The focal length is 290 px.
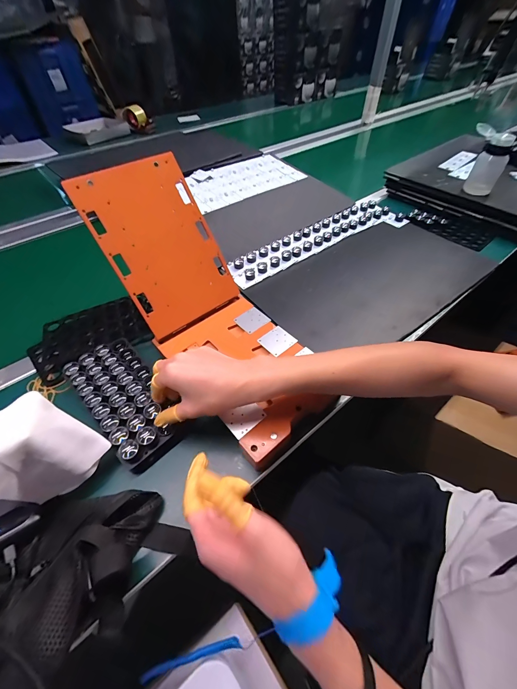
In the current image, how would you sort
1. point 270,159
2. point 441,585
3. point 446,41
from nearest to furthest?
point 441,585
point 270,159
point 446,41

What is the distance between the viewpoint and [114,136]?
1202 mm

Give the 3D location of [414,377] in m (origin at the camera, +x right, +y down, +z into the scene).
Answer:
(0.182, 0.039, 0.334)

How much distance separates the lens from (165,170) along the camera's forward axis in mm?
420

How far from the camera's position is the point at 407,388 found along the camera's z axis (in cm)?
34.3

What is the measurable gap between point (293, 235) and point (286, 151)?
2.231ft

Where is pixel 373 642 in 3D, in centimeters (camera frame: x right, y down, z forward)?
(12.9, 33.3, 31.9)

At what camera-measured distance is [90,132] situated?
3.819 ft

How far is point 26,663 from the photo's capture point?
0.757ft

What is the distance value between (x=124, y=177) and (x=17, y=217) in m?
0.92

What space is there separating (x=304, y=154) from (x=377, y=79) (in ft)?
3.09

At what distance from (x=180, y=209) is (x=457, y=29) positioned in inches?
63.82

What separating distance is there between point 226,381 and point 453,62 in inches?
80.47

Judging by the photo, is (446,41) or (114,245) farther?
(446,41)

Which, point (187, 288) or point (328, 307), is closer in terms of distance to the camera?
point (187, 288)

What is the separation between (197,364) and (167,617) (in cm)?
46.3

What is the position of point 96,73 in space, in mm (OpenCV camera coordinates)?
(-946, -1581, 1664)

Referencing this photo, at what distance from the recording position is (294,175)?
2.707ft

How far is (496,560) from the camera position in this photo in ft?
1.11

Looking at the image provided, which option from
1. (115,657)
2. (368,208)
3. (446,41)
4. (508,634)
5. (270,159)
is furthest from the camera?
(446,41)

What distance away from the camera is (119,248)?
15.58 inches

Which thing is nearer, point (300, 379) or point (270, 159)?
point (300, 379)

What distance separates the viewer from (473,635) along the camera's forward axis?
281 mm
